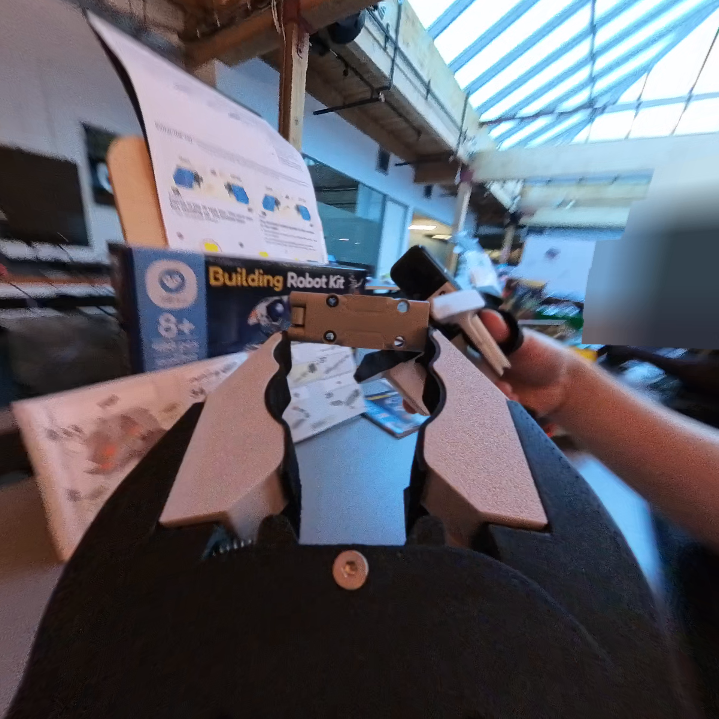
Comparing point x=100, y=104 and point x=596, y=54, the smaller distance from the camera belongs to point x=100, y=104.
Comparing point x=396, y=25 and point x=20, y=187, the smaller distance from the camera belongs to point x=20, y=187.
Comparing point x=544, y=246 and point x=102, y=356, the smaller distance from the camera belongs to point x=102, y=356.
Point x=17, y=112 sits 2.81 m from the camera.
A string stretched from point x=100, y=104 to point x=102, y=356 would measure 2.90 m.
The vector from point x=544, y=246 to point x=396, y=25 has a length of 3.15 m.
